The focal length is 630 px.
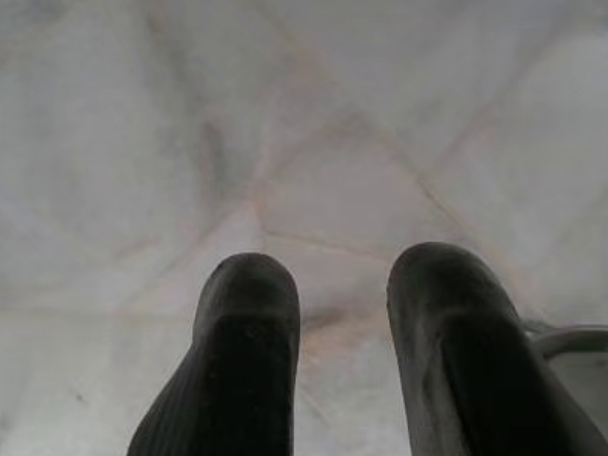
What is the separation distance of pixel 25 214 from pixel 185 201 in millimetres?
188

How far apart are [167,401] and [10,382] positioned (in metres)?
0.714

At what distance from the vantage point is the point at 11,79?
2.379ft

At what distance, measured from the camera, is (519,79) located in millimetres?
664

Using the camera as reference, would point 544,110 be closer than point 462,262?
No

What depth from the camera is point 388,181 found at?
2.181 feet

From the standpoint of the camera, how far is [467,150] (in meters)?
0.661

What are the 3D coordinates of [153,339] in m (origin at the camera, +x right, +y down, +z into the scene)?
(-0.166, 0.122, 0.677)

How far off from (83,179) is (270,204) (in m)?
0.214

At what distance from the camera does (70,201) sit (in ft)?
2.297

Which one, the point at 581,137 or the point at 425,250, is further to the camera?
the point at 581,137

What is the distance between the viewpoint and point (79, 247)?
695 mm

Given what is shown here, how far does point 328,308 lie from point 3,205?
38.9cm

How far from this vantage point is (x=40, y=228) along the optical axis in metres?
0.701

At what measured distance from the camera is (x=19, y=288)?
0.699 meters

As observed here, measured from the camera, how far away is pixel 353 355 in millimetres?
651

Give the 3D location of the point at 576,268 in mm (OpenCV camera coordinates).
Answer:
(280, 42, 640)

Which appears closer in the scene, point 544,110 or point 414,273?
point 414,273

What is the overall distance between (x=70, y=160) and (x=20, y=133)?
2.77 inches

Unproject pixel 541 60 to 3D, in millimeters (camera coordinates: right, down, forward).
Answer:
(250, -177, 664)

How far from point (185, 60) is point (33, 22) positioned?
0.193m
